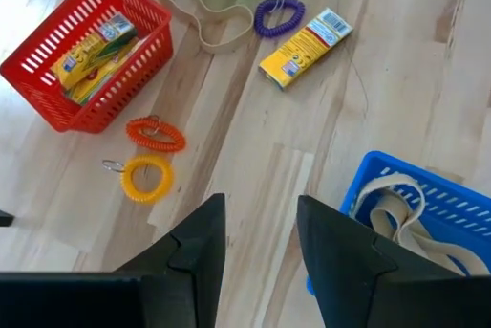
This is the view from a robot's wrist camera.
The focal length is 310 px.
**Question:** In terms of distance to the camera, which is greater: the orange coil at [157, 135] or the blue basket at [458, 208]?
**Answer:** The orange coil

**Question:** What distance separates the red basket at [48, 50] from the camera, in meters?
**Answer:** 0.331 m

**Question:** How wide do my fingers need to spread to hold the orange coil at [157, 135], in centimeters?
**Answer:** 3.1 cm

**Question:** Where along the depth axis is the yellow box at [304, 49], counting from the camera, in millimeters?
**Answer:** 305 mm

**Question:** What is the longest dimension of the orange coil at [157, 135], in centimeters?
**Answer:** 6.5 cm

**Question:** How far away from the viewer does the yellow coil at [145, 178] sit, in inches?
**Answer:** 12.3 in

